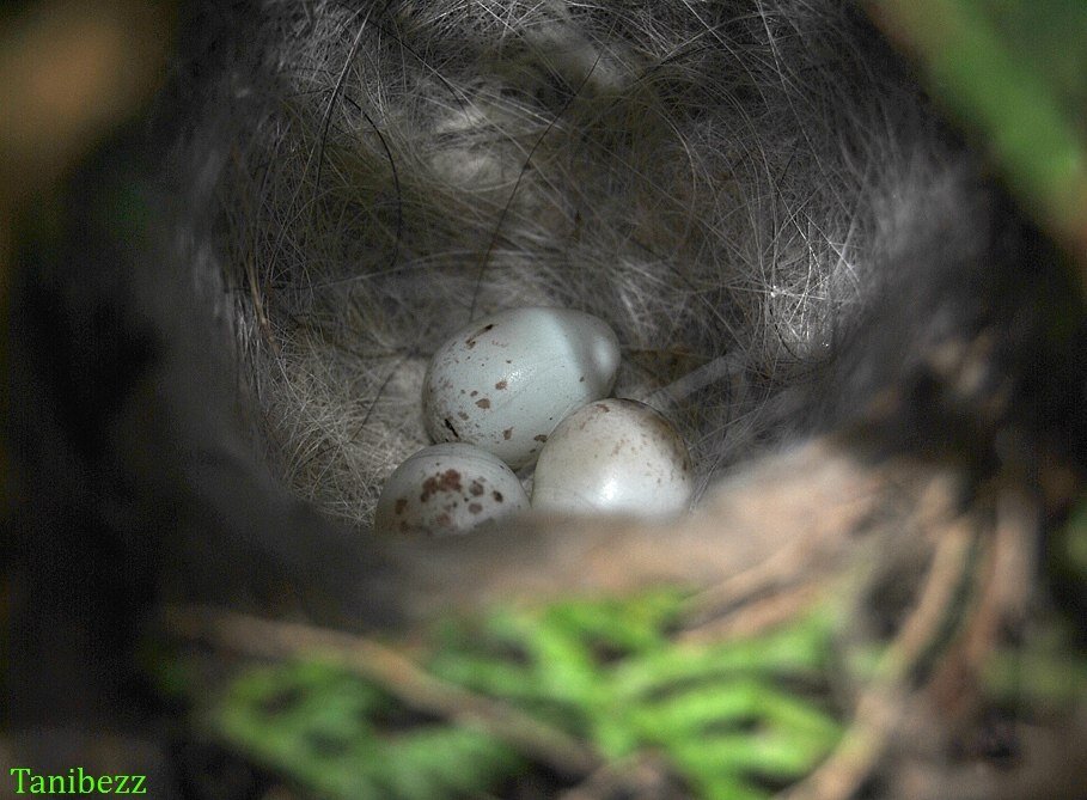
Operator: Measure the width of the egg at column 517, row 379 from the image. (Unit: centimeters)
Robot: 1.1 cm
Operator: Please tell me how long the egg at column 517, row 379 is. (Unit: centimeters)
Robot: 1.6 cm
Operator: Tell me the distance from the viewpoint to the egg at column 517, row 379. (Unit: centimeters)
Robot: 11.0 cm
